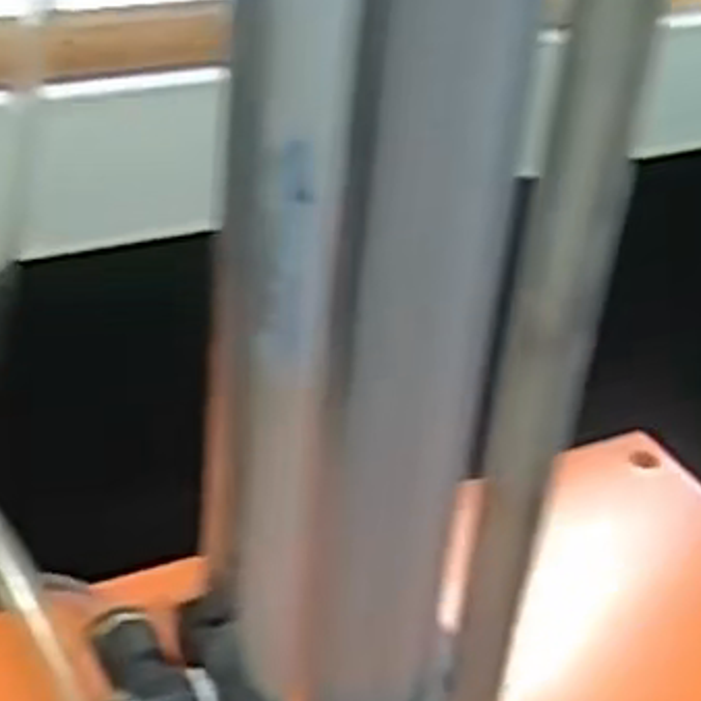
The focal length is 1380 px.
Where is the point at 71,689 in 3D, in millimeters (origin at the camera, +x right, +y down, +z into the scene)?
(-51, 62, 249)

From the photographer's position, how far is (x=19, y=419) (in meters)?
0.311

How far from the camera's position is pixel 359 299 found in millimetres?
182

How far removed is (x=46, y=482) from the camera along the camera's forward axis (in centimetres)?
31.3

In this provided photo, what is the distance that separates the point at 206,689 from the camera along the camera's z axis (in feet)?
0.797

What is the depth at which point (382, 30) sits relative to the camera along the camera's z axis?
0.533 ft

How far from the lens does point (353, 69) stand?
166 mm

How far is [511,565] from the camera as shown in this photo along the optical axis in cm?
20.6

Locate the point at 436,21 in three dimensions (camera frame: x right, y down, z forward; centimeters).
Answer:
(1.0, -3.9, 16.6)

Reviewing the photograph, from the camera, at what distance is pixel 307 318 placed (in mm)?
189

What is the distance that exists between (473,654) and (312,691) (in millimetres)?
28

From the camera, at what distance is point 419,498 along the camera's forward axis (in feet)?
0.680

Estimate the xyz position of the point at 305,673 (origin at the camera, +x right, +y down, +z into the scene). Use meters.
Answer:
(-0.007, 0.052, 0.222)
